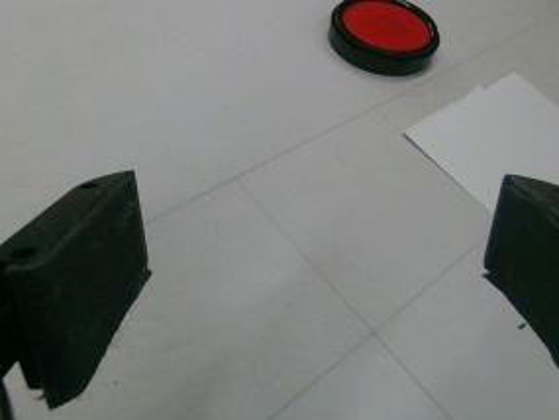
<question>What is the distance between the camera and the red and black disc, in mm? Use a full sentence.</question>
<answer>From the viewpoint of this photo, the red and black disc is 256 mm away.</answer>
